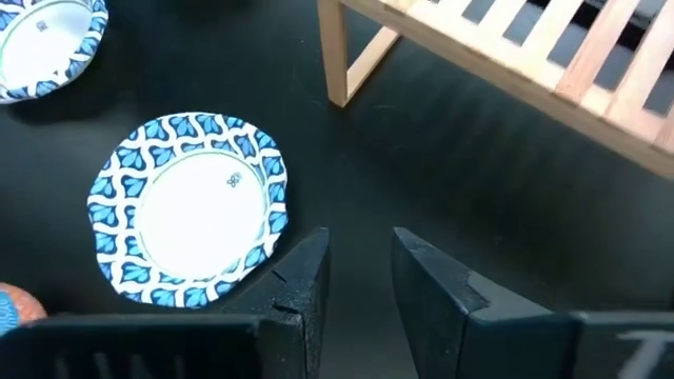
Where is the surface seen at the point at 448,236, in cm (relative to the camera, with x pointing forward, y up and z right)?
(32.7, -4.6, 10.7)

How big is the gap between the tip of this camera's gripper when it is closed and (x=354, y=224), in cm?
22.7

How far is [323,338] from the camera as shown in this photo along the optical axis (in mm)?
308

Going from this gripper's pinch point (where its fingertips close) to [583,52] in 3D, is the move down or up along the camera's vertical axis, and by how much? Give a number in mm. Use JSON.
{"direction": "up", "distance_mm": 93}

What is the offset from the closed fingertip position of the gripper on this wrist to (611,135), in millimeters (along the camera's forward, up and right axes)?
(71, 46, 136)

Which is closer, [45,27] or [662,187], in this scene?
[662,187]

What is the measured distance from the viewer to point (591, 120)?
18.1 cm

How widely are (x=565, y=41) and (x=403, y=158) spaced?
9.00 inches

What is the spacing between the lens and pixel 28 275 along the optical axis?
341mm

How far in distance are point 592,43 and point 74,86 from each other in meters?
0.505

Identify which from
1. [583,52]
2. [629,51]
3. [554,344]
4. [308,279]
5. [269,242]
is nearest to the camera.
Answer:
[554,344]

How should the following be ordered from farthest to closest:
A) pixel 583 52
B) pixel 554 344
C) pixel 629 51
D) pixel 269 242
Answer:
pixel 629 51 → pixel 269 242 → pixel 583 52 → pixel 554 344

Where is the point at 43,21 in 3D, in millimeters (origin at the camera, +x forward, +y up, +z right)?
(425, 208, -366)

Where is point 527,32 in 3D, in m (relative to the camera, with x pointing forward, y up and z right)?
(0.383, 0.176, 0.216)

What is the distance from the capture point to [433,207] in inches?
13.21

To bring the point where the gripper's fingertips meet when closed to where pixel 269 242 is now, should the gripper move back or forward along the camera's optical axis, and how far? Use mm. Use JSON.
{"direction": "forward", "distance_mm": 183}

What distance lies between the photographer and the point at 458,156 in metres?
0.349

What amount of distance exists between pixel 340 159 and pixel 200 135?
143mm

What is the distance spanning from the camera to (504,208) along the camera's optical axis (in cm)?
33.1

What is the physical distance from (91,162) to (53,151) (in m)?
0.051

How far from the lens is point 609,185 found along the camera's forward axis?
331 mm

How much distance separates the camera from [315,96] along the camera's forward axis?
378mm

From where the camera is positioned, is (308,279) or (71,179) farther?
(71,179)

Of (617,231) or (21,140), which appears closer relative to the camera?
(617,231)

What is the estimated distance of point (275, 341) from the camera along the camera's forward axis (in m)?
0.043

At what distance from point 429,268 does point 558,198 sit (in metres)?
0.321

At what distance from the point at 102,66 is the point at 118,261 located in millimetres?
255
